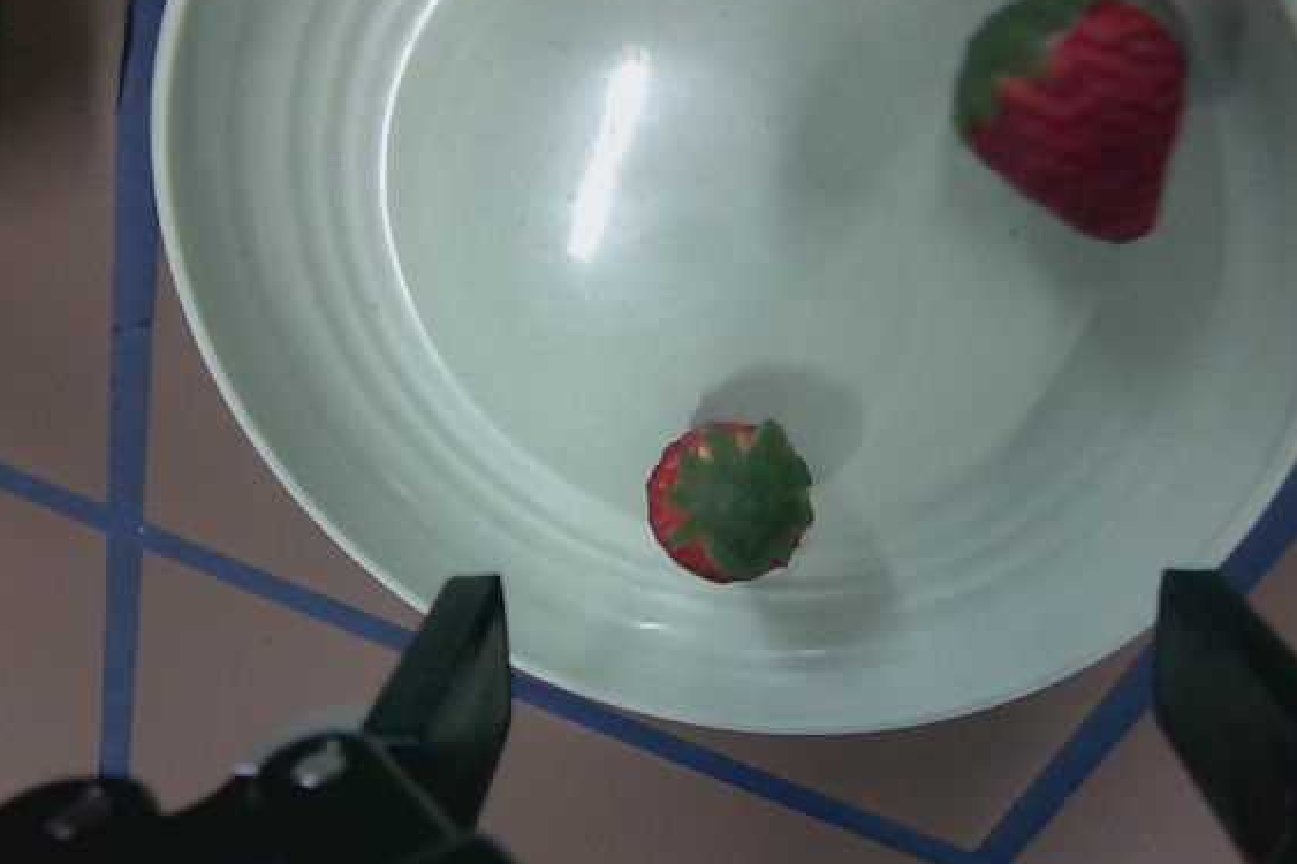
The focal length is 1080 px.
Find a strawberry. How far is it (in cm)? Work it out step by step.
Pixel: (729, 484)
Edges: (724, 421), (734, 580)
Apparent size = √((734 − 724)² + (580 − 421)²) = 159 px
Actual size ≈ 2.9 cm
Distance = focal length × actual size / apparent size = 1080 × 2.9 / 159 = 19.7 cm
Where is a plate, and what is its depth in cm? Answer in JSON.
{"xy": [560, 162], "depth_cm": 19.2}
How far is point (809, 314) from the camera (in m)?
0.199
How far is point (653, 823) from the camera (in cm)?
29.4
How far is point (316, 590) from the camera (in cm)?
27.2
